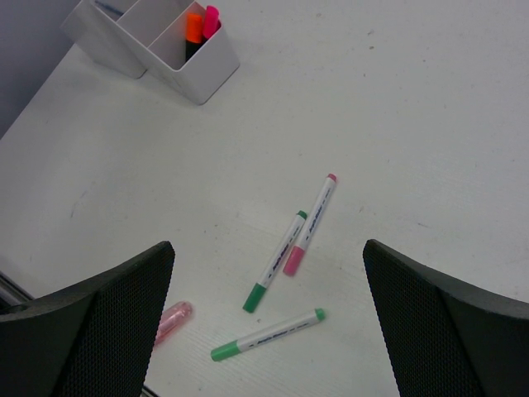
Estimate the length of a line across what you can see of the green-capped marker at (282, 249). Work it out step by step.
Physical size ≈ 12.2 cm
Edge pixels: (247, 311), (304, 212)
Size in pixels = √((304 - 247)² + (311 - 212)²) = 114 px
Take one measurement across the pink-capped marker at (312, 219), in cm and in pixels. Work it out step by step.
Physical size ≈ 12.5 cm
Edge pixels: (287, 275), (333, 174)
Size in pixels = √((333 - 287)² + (275 - 174)²) = 111 px
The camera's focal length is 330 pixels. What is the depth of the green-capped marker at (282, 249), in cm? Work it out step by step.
Depth = focal length × physical size / size in pixels = 330 × 12.2 / 114 = 35.3 cm
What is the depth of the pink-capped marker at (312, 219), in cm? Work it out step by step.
Depth = focal length × physical size / size in pixels = 330 × 12.5 / 111 = 37.2 cm
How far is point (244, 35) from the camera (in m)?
0.509
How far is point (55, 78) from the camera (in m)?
0.608
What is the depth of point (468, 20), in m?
0.407
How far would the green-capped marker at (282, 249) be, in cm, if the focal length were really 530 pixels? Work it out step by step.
Depth = focal length × physical size / size in pixels = 530 × 12.2 / 114 = 56.7 cm
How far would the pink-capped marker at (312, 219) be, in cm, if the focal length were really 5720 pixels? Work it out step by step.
Depth = focal length × physical size / size in pixels = 5720 × 12.5 / 111 = 644.1 cm
